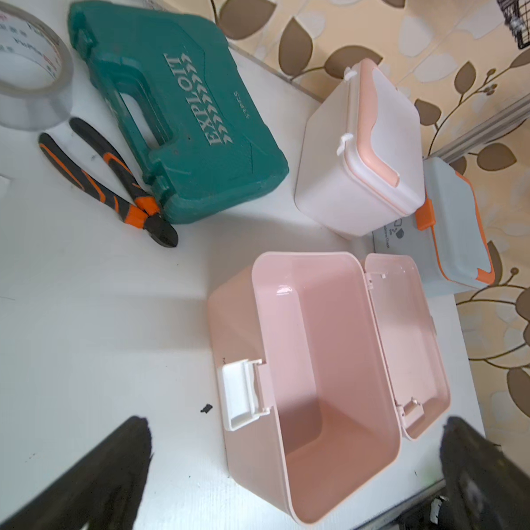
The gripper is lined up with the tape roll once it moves 30.0 centimetres to the left and 12.9 centimetres up.
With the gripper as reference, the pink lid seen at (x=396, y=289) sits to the right.
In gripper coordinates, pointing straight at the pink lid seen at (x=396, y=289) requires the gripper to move down.
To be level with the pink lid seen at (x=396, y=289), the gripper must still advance 32.1 centimetres.
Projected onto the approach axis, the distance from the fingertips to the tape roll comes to 30.2 centimetres.
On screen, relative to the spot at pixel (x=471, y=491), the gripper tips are higher.
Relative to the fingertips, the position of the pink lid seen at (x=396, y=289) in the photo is higher.
